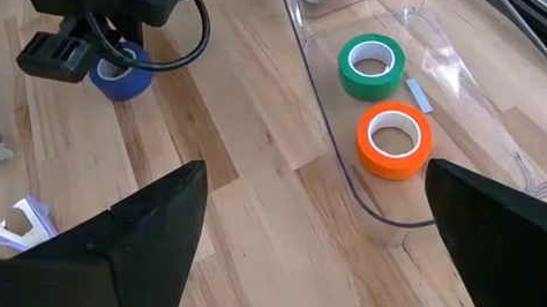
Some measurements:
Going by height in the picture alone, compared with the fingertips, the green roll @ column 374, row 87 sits higher.
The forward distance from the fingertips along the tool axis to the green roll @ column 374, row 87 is 22.8 cm.
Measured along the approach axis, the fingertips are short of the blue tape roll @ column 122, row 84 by 26.9 cm.
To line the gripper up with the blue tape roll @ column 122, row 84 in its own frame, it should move 17.9 cm to the left and 5.4 cm down.
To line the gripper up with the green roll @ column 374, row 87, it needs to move 6.7 cm to the right.
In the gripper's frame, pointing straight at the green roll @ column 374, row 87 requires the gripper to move down.
